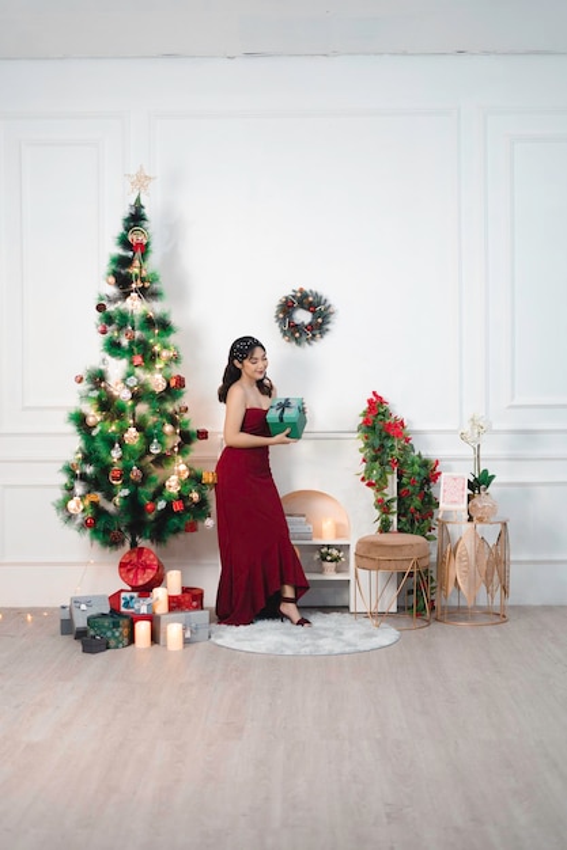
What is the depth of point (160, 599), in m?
5.652
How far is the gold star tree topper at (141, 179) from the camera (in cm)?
602.0
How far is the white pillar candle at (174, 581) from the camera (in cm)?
582.4
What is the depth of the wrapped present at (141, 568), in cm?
597.7
